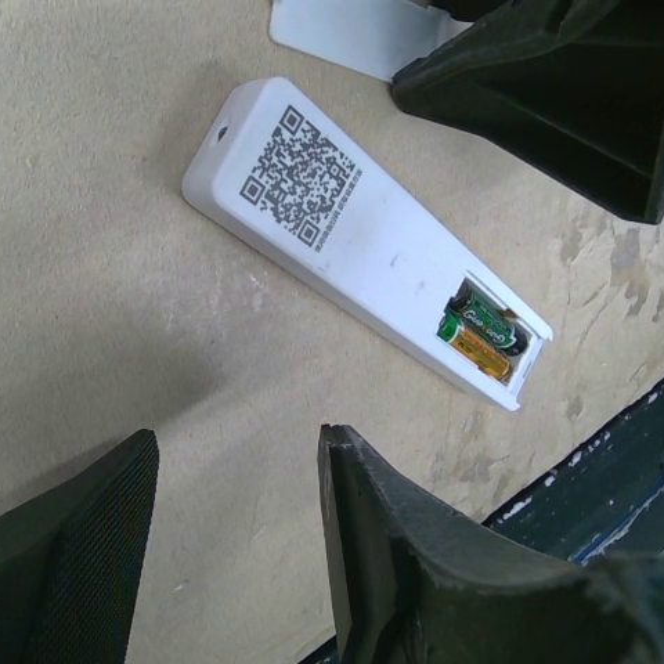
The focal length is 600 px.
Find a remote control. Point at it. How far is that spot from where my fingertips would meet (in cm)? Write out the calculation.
Where the fingertips would meet: at (245, 435), depth ≈ 14.8 cm
Remote control: at (347, 223), depth ≈ 15.9 cm
Forward = object depth - fingertip depth = 15.9 - 14.8 = 1.1 cm
Right of the fingertips ≈ 2.7 cm
Down from the fingertips ≈ -5.5 cm
Straight-line distance = √(forward² + right² + down²) = √(1.1² + 2.7² + (-5.5)²) = 6.2 cm
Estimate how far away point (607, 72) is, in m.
0.129
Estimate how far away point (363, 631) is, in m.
0.100
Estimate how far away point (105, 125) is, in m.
0.141
